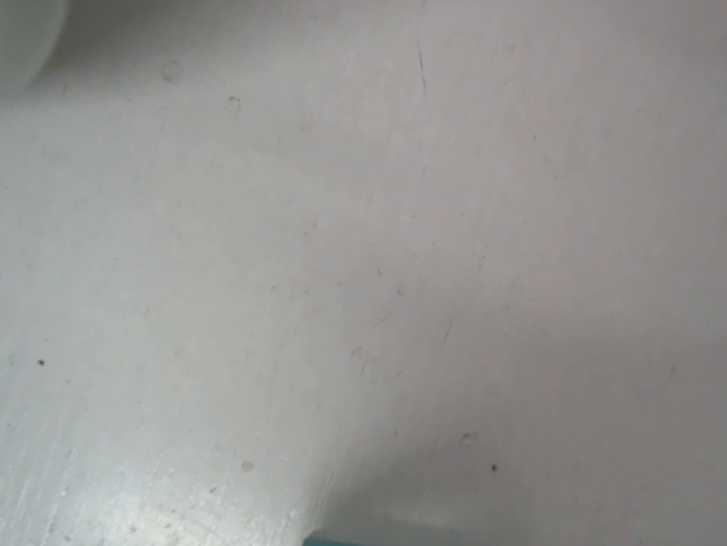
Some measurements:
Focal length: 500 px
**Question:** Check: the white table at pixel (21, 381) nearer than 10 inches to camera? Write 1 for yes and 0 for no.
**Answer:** 1

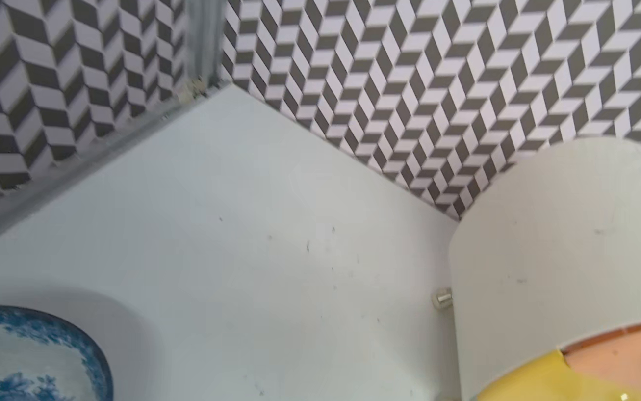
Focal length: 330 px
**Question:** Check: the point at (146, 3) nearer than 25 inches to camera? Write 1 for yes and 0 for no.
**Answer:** 1

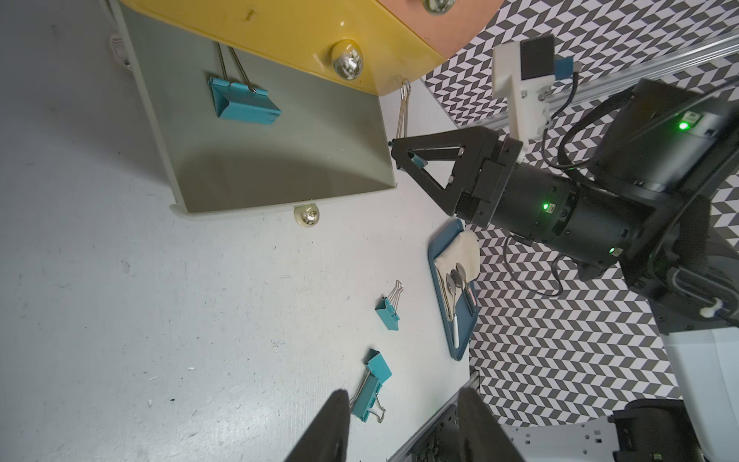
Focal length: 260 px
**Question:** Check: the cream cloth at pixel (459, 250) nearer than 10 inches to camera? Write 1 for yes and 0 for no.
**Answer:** 0

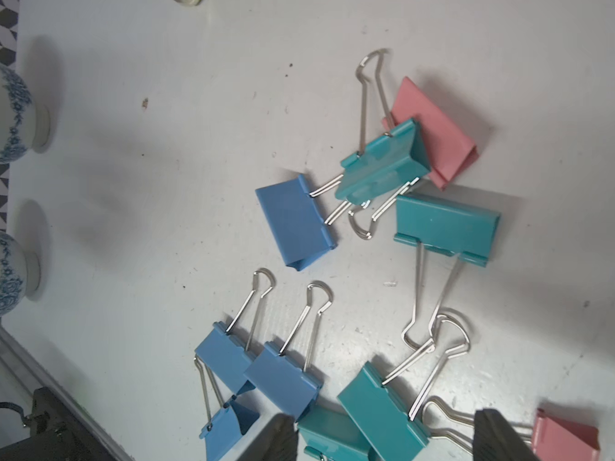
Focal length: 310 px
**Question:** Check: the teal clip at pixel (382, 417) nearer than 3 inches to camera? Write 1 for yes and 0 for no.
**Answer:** 0

